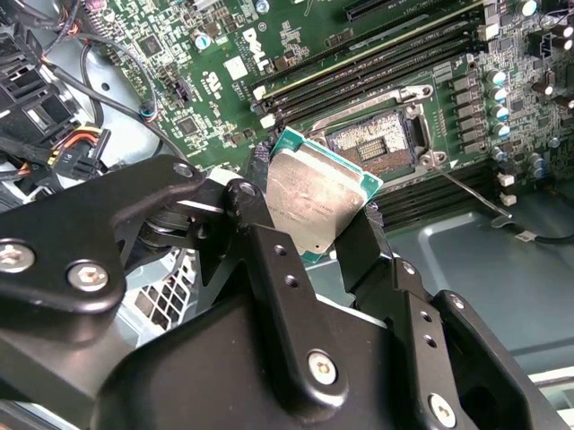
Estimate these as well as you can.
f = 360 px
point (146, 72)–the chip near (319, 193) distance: 7 in
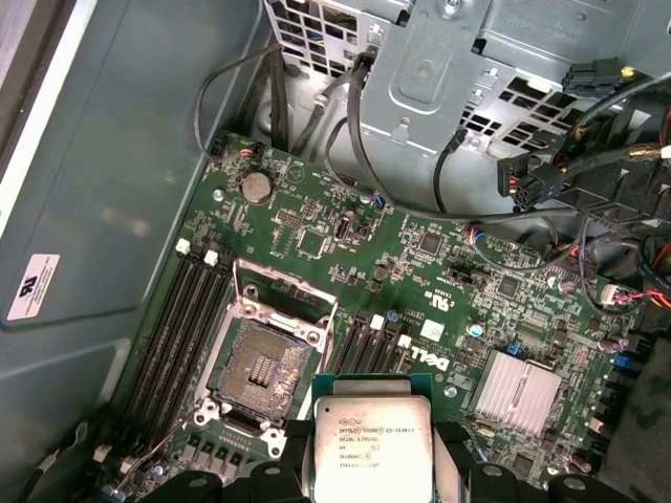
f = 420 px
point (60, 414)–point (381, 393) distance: 8 in
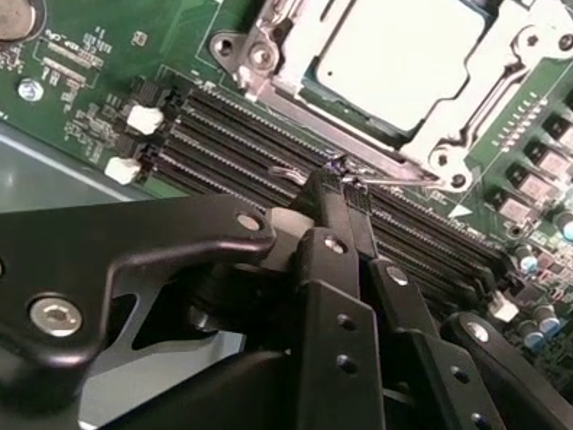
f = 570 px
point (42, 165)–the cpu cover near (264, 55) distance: 3 in
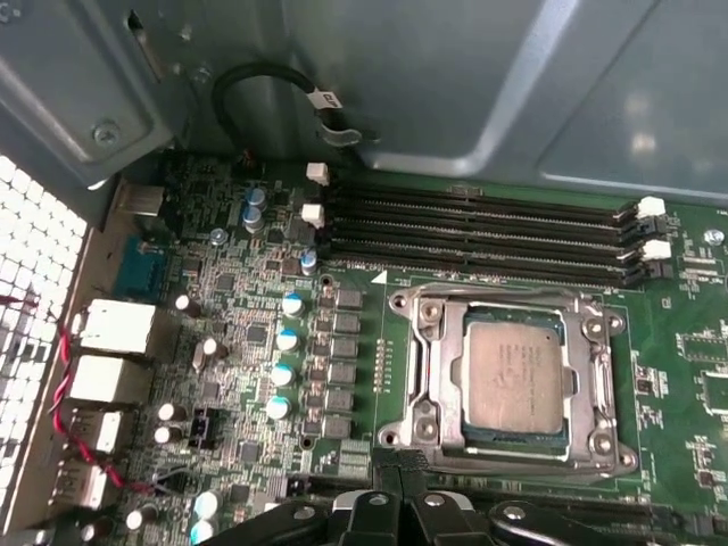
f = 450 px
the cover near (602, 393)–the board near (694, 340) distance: 2 in
